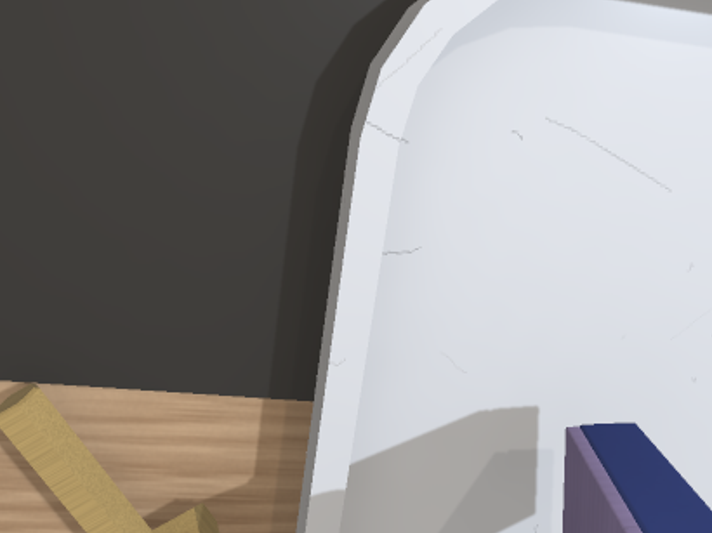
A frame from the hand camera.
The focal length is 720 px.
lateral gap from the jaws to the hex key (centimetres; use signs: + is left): +1.2
